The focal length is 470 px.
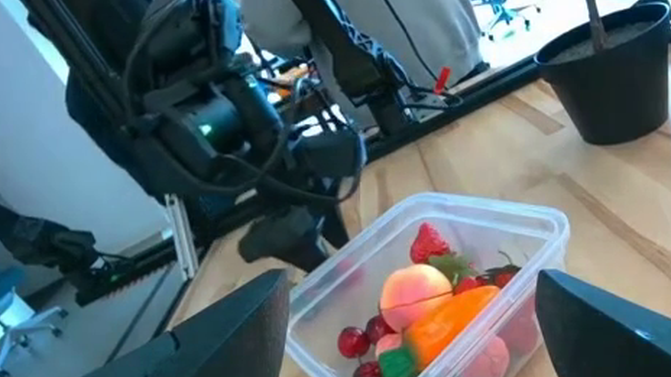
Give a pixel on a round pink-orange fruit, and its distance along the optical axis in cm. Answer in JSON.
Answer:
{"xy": [414, 291], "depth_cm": 31.0}

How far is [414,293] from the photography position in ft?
1.013

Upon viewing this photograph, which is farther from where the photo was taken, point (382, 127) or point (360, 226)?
point (382, 127)

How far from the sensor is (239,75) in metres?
0.394

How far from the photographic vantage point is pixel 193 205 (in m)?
0.807

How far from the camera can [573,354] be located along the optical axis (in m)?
0.086

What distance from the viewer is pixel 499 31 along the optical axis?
4547mm

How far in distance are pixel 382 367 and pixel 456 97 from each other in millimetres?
561

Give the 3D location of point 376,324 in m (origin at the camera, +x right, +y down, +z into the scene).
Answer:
(0.030, 0.097, 0.330)

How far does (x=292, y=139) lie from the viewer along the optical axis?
0.415m

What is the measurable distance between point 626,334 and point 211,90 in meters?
0.348

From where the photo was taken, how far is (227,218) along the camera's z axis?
821 mm

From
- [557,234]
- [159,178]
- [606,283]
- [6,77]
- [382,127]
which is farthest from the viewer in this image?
[6,77]

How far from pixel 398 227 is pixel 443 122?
402 millimetres

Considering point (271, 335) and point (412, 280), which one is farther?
point (412, 280)

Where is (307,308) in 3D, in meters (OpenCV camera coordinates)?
(-0.021, 0.090, 0.354)

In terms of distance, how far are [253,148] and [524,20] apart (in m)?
4.774

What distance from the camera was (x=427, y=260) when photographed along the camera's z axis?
1.188ft
